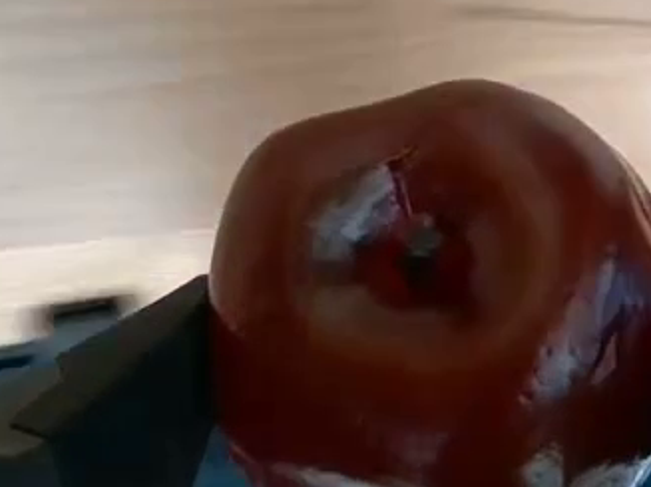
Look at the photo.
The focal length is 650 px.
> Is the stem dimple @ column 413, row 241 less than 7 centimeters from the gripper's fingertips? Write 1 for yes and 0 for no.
1
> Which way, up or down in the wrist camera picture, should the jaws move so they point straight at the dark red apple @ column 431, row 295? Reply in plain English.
Needs to go up.
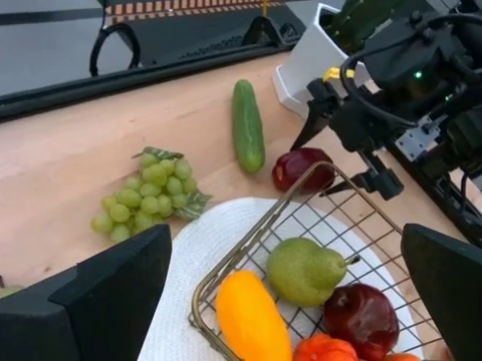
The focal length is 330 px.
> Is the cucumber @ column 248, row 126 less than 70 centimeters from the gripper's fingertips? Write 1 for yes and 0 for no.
1
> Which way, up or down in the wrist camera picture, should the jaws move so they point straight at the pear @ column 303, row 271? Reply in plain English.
Needs to go down.
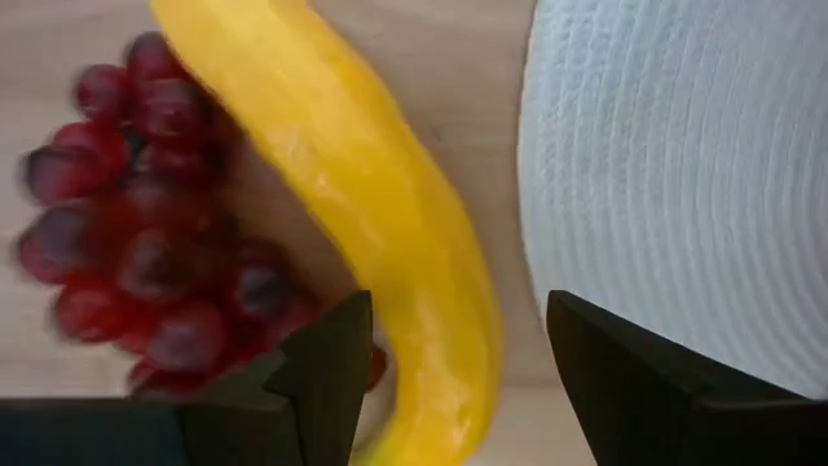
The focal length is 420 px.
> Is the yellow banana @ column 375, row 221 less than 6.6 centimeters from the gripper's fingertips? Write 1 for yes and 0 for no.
1
